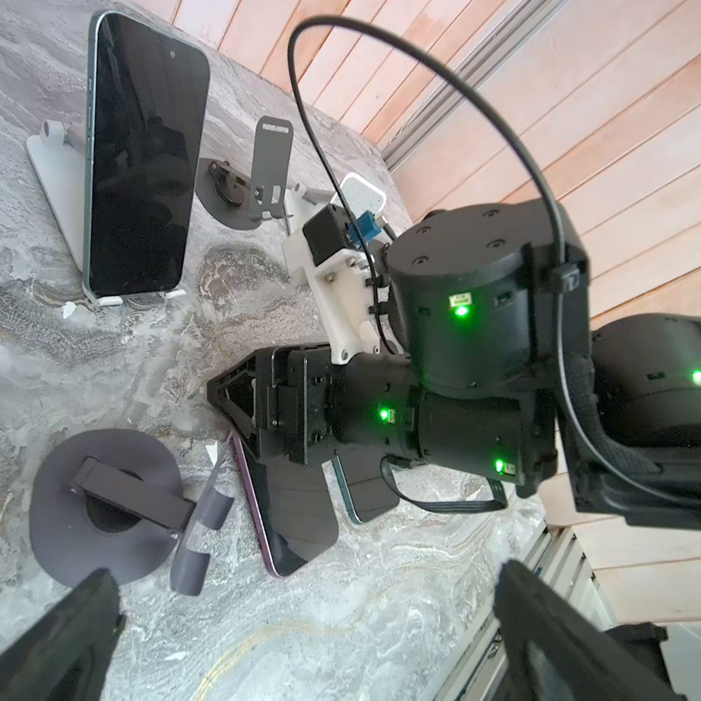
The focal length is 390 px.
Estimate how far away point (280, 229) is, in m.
0.454
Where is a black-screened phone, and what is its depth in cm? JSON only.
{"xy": [148, 96], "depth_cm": 22.4}
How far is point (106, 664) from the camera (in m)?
0.087
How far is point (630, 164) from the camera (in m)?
0.583
